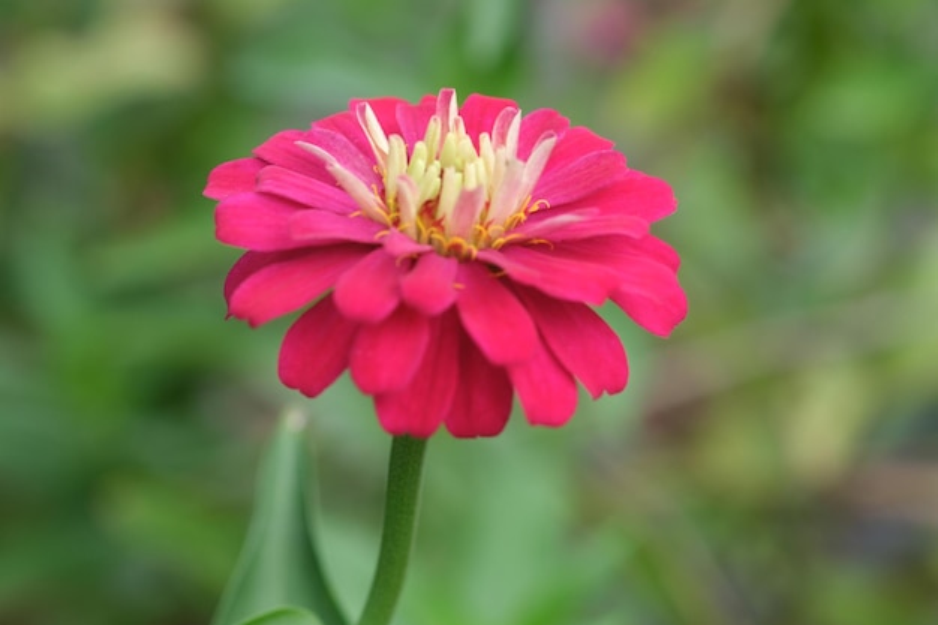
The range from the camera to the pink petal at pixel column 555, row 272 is 26 cm.
